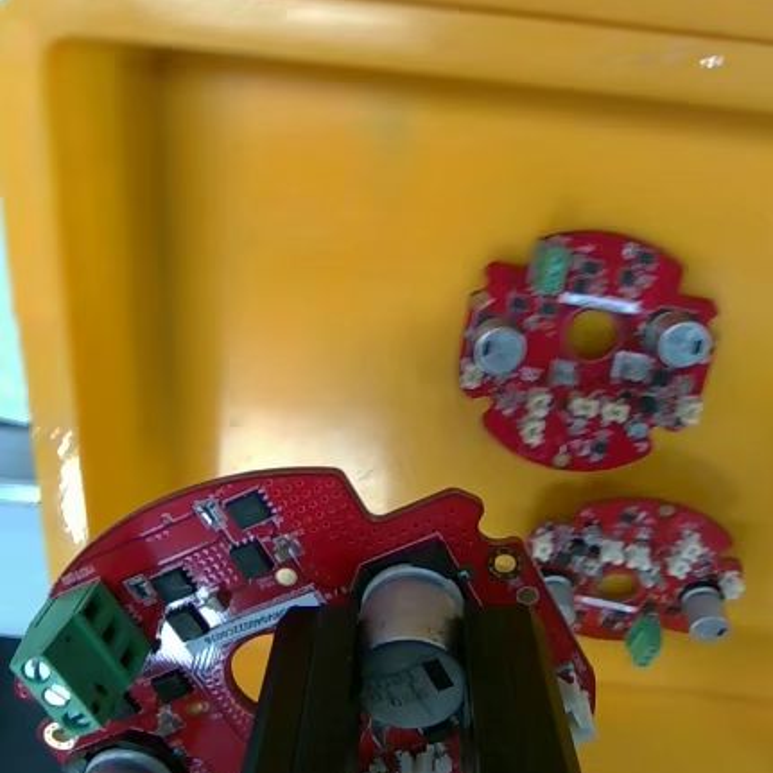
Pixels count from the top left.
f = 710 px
camera range to the red circuit board @ [555, 406] (metres): 0.260
the red circuit board @ [555, 406] width (metres): 0.090
